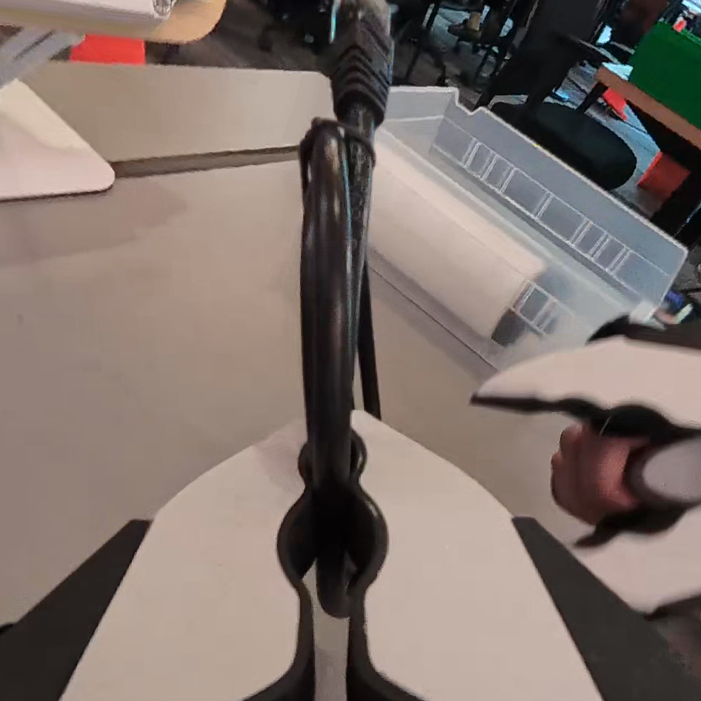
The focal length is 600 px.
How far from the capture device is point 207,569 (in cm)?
8.0

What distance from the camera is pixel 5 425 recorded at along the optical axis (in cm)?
28.3

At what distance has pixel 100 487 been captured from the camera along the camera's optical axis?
0.276m

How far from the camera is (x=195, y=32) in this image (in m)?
0.439

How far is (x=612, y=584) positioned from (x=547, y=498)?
9.00 inches

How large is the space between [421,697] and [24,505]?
0.249 meters

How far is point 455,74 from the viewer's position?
4.348m

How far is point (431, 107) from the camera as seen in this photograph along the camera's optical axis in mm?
647

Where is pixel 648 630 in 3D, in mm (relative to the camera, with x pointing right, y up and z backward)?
(38, -36, -71)

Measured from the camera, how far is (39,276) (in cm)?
37.4

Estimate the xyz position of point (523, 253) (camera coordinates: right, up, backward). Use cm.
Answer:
(12.8, 6.2, -46.7)

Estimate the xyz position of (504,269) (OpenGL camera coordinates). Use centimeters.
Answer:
(11.3, 5.1, -46.2)

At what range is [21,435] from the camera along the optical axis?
28.2cm

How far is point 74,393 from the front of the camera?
0.314m
